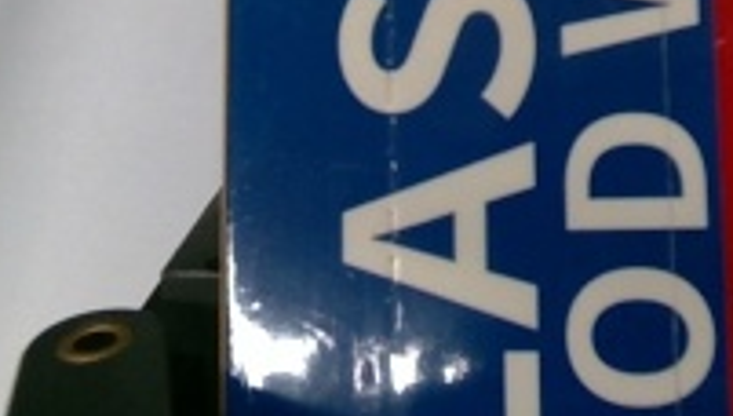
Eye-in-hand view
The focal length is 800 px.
**Question:** Give a pixel on the box, and its distance along the optical axis in cm.
**Answer:** (x=548, y=133), 6.8cm

**Question:** How far away from the viewer does the spot at pixel (x=519, y=166) sit?
**Answer:** roughly 6.9cm

**Question:** Quick one: depth of the spot at pixel (x=556, y=52)?
**Answer:** roughly 6.8cm

